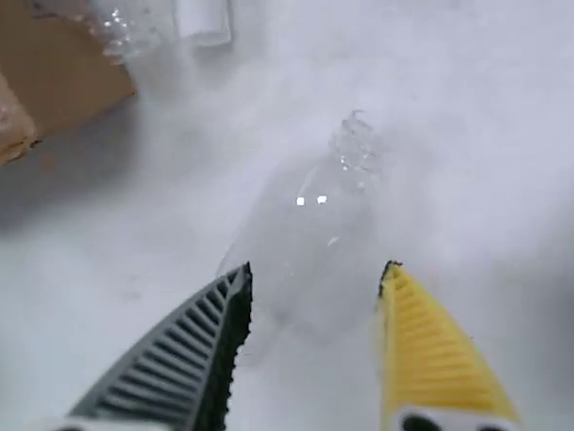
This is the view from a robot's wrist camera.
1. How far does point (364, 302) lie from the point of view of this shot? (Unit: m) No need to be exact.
roughly 0.21 metres
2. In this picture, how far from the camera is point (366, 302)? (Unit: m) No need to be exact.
roughly 0.21 metres
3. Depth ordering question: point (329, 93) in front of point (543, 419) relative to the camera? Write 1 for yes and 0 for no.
1
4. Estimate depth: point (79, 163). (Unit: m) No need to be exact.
roughly 0.21 metres
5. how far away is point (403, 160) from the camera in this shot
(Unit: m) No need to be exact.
roughly 0.17 metres
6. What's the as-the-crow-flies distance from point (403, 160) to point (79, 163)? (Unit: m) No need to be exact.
roughly 0.15 metres
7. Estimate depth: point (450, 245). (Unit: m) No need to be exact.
roughly 0.18 metres
